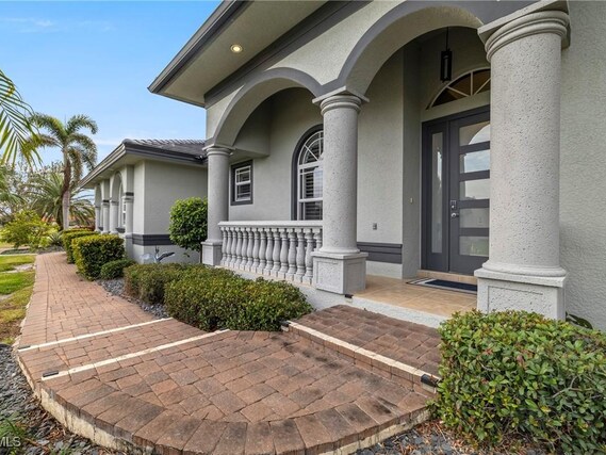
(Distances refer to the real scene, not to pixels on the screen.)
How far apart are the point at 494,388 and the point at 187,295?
3770 mm

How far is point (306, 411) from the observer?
2147mm

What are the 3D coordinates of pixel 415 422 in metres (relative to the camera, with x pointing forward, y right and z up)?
(2.14, 0.79, -1.38)

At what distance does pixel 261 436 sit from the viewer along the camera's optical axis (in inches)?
73.7

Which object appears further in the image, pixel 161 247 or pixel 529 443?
pixel 161 247

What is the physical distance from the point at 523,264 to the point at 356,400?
74.5 inches

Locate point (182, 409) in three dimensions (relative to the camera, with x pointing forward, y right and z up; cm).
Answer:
(215, -89, -134)

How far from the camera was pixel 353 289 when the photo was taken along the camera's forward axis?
4.21m

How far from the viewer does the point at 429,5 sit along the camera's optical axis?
132 inches

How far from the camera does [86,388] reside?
2.35m

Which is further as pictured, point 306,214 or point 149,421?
point 306,214

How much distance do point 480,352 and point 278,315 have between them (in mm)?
2267

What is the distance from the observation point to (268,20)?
4.61 m

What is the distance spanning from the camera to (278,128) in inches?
304

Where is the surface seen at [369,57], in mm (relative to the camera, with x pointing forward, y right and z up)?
(4026, 873, 2284)

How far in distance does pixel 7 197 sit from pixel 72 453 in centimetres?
1965

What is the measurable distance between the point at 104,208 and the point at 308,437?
54.2 feet

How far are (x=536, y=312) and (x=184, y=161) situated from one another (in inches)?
365

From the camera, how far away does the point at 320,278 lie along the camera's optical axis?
437 cm

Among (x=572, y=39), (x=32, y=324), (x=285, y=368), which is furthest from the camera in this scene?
(x=32, y=324)

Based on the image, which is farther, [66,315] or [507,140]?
[66,315]

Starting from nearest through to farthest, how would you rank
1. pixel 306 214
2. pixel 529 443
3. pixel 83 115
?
1. pixel 529 443
2. pixel 306 214
3. pixel 83 115

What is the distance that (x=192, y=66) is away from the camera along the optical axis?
575 centimetres
